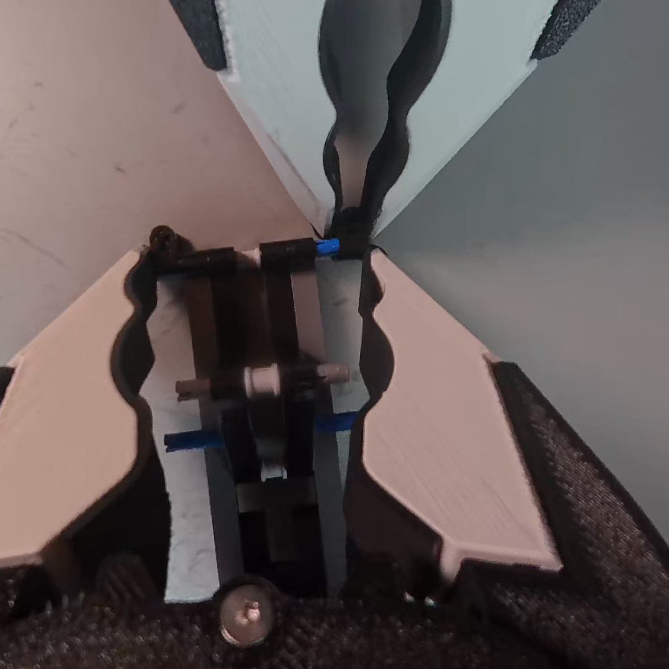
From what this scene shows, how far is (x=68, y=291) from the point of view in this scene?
0.469 feet

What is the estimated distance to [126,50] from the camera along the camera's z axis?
0.14 metres

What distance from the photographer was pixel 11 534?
0.06 m

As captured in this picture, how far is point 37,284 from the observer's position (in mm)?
141

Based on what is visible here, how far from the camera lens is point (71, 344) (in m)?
0.09

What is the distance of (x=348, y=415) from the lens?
0.437 feet

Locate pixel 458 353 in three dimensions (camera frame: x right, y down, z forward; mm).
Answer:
(23, 3, 101)

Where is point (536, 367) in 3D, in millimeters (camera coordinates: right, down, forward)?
(64, 9, 172)

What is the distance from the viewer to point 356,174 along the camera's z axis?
0.15 metres

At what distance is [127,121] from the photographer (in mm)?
138

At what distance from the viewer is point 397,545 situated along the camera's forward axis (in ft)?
0.24
